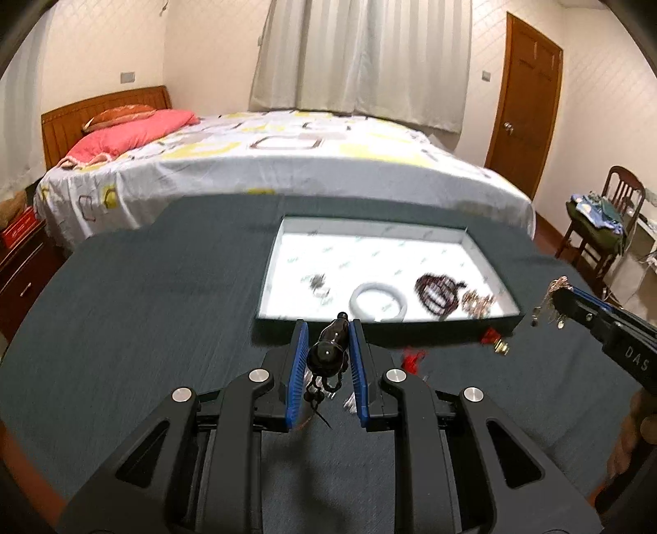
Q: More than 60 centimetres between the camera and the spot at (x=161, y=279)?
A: No
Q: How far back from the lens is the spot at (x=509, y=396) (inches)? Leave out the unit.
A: 7.8
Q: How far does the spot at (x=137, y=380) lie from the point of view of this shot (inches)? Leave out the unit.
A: 7.2
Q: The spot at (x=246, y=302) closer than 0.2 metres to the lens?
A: No
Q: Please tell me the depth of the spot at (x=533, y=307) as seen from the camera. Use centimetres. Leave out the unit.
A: 30.6
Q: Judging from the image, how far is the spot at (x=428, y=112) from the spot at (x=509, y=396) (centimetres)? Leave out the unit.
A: 198.2
